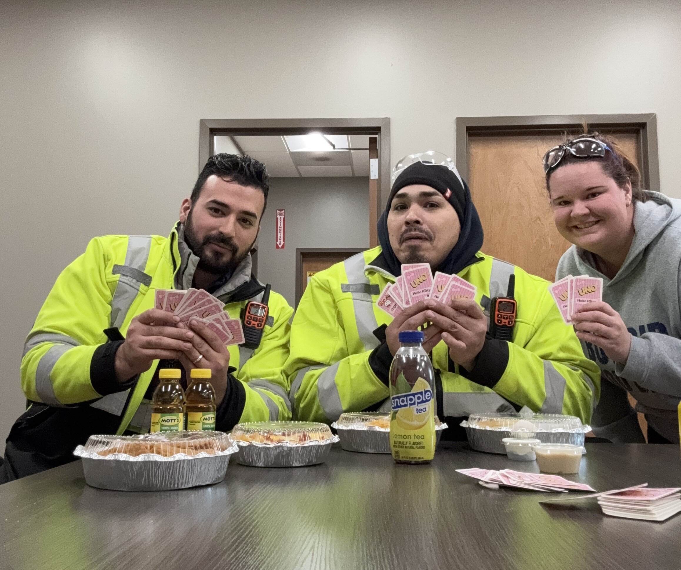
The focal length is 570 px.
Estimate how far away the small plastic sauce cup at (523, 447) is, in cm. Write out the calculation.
Edge pixels: (501, 441), (541, 443)
Real size ≈ 7.8 cm
Size in pixels = √((541 - 501)² + (443 - 441)²) = 40 px
Distance = focal length × real size / size in pixels = 570 × 7.8 / 40 = 111.2 cm
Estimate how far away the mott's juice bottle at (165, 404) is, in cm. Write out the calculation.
Edge pixels: (170, 368), (167, 431)
Real size ≈ 12.9 cm
Size in pixels = √((170 - 167)² + (431 - 368)²) = 63 px
Distance = focal length × real size / size in pixels = 570 × 12.9 / 63 = 116.7 cm
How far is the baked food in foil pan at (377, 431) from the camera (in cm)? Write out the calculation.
Edge pixels: (330, 426), (447, 426)
Real size ≈ 25.2 cm
Size in pixels = 447 - 330 = 117 px
Distance = focal length × real size / size in pixels = 570 × 25.2 / 117 = 122.8 cm
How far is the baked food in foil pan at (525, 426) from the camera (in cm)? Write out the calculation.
Edge pixels: (467, 439), (590, 426)
Real size ≈ 26.5 cm
Size in pixels = √((590 - 467)² + (439 - 426)²) = 124 px
Distance = focal length × real size / size in pixels = 570 × 26.5 / 124 = 121.8 cm
